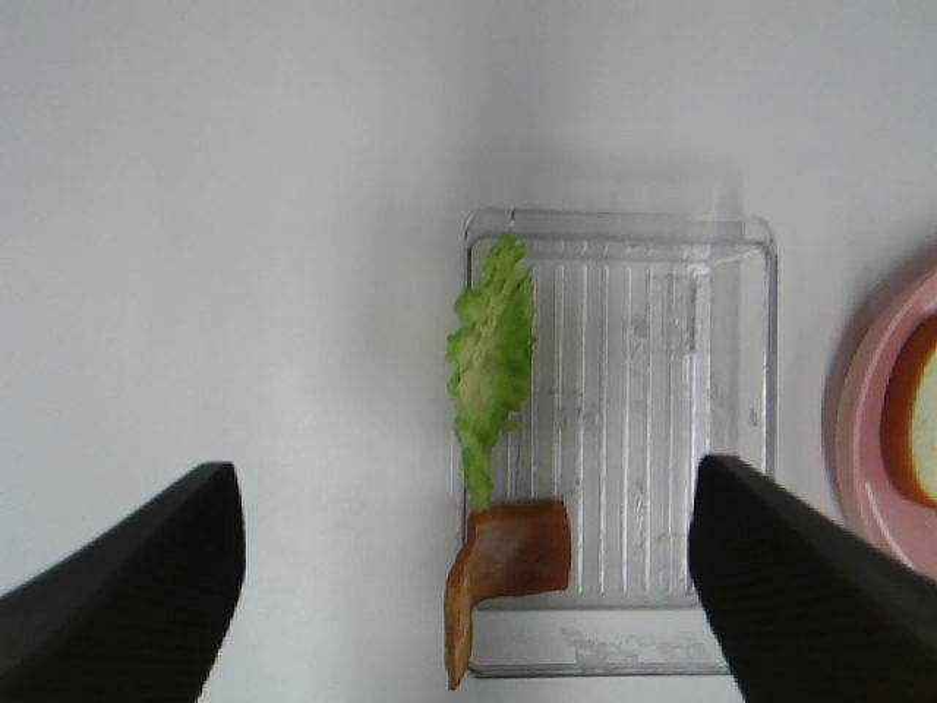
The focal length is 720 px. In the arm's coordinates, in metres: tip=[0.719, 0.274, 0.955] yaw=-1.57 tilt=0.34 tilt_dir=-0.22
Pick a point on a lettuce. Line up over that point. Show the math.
Lettuce: pixel (486, 330)
Going straight down, the gripper lands at: (418, 367)
Offset right in the image ≈ 0.026 m
Offset up in the image ≈ 0.021 m
Image right, in the arm's axes = (cos(yaw), sin(yaw)) = (cos(-1.57), sin(-1.57)) = (0.001, -1.000)
Image up, in the arm's axes = (-sin(yaw), cos(yaw)) = (1.000, 0.001)
Move = offset right × image right + offset up × image up = 0.026 × (0.001, -1.000) + 0.021 × (1.000, 0.001) = (0.021, -0.026) m
Target = tip + move = (0.719, 0.274) + (0.021, -0.026) = (0.740, 0.248) m
Length of the move = √(0.021² + (-0.026)²) = 0.033 m
Lined up before moving (within 0.02 m)? 0.033 ≥ 0.02, so no
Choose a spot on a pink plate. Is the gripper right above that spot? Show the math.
Pink plate: pixel (899, 526)
Going straight down, the gripper lands at: (418, 367)
Offset right in the image ≈ 0.237 m
Offset up in the image ≈ -0.074 m
Image right, in the arm's axes = (cos(yaw), sin(yaw)) = (cos(-1.57), sin(-1.57)) = (0.001, -1.000)
Image up, in the arm's axes = (-sin(yaw), cos(yaw)) = (1.000, 0.001)
Move = offset right × image right + offset up × image up = 0.237 × (0.001, -1.000) + (-0.074) × (1.000, 0.001) = (-0.074, -0.237) m
Target = tip + move = (0.719, 0.274) + (-0.074, -0.237) = (0.645, 0.037) m
Length of the move = √((-0.074)² + (-0.237)²) = 0.248 m
Lined up (within 0.02 m)? 0.248 ≥ 0.02, so no
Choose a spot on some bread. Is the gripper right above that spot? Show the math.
Bread: pixel (909, 410)
Going straight down, the gripper lands at: (418, 367)
Offset right in the image ≈ 0.230 m
Offset up in the image ≈ -0.015 m
Image right, in the arm's axes = (cos(yaw), sin(yaw)) = (cos(-1.57), sin(-1.57)) = (0.001, -1.000)
Image up, in the arm's axes = (-sin(yaw), cos(yaw)) = (1.000, 0.001)
Move = offset right × image right + offset up × image up = 0.230 × (0.001, -1.000) + (-0.015) × (1.000, 0.001) = (-0.015, -0.230) m
Target = tip + move = (0.719, 0.274) + (-0.015, -0.230) = (0.704, 0.044) m
Length of the move = √((-0.015)² + (-0.230)²) = 0.230 m
Lined up (within 0.02 m)? 0.230 ≥ 0.02, so no
